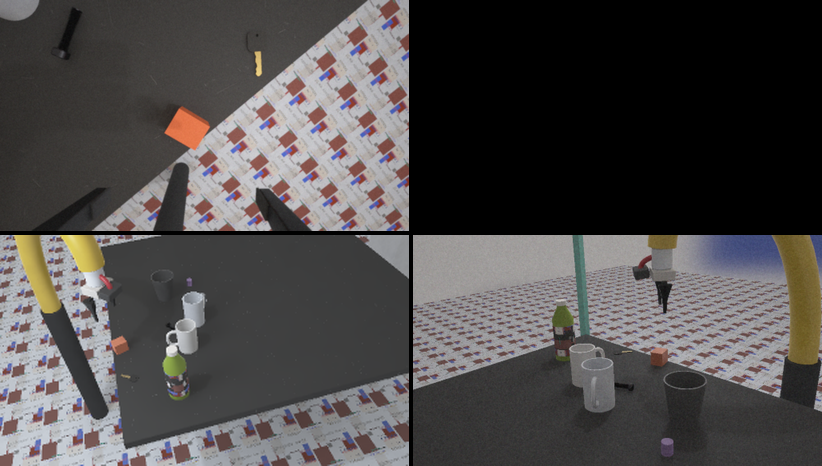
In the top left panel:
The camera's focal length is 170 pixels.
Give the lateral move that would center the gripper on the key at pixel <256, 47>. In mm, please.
84 mm right

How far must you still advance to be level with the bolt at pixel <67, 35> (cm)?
14.0 cm

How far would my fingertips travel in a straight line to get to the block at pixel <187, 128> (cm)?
12.0 cm

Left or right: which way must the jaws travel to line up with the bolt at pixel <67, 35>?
Left

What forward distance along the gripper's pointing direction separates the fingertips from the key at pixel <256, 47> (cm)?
15.6 cm

